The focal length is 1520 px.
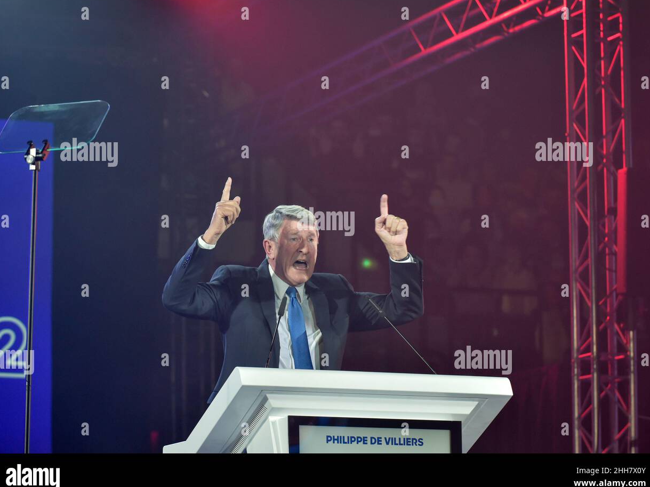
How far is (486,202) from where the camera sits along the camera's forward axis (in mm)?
8336

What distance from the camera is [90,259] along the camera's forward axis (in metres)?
7.97

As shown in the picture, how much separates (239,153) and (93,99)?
820 mm

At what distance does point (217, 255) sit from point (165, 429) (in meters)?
0.95

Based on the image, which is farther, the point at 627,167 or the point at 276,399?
the point at 627,167

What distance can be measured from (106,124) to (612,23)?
2.88m

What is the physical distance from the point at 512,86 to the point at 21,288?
2.90m

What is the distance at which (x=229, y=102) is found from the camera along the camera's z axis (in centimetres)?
814

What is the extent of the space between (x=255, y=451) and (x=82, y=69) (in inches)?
209

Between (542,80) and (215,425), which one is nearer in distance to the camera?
(215,425)

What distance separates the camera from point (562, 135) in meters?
8.41

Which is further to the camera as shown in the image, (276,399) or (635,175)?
(635,175)

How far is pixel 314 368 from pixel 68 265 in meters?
1.74

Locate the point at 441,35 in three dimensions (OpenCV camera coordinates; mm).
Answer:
(649, -1159, 8510)

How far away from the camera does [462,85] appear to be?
27.7ft

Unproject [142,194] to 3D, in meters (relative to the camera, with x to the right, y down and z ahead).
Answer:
(-0.96, -0.26, 8.00)

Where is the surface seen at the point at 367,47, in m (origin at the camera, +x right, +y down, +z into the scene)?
(0.23, -1.08, 8.39)

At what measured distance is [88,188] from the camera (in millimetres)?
7994

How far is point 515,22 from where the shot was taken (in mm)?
8526

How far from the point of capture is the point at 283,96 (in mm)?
8229

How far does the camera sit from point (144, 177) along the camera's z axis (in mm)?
7993
